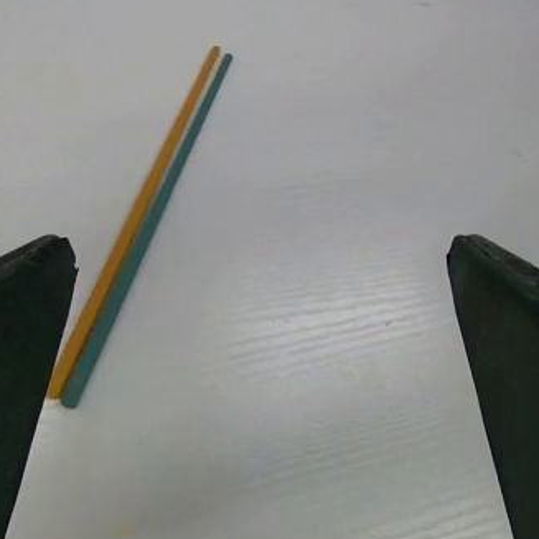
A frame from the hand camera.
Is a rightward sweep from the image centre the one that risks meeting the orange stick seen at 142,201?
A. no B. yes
A
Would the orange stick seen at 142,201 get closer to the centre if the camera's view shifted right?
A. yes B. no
B
